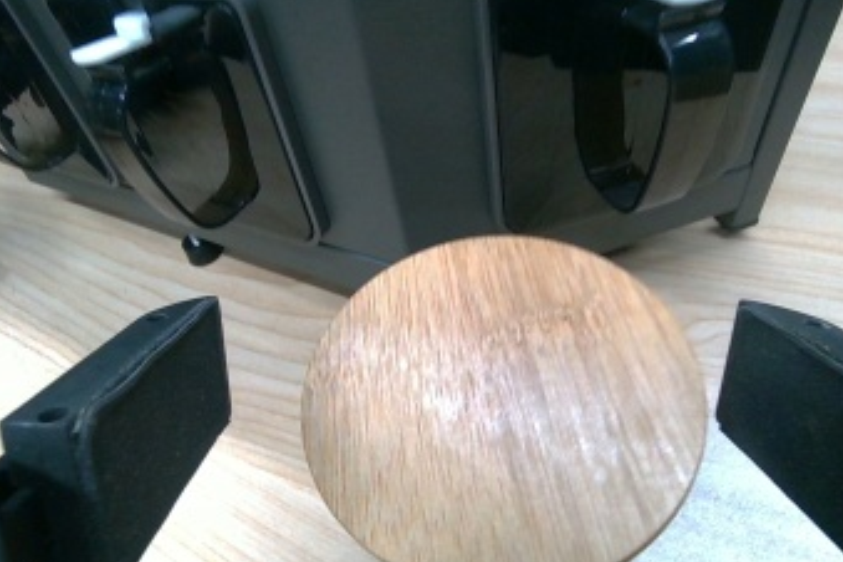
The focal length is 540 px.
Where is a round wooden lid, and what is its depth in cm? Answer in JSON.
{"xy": [503, 404], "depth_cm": 8.8}
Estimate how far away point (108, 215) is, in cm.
29.5
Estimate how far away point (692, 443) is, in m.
0.08
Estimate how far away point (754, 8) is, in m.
0.14
